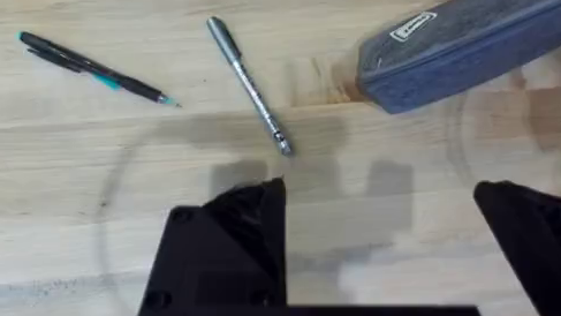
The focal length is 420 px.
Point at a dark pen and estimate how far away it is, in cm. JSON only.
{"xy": [95, 66], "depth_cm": 37.3}
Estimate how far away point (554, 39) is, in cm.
37.2
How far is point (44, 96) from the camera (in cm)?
37.4
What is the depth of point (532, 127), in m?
0.420
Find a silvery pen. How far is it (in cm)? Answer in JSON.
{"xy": [250, 84], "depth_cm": 38.6}
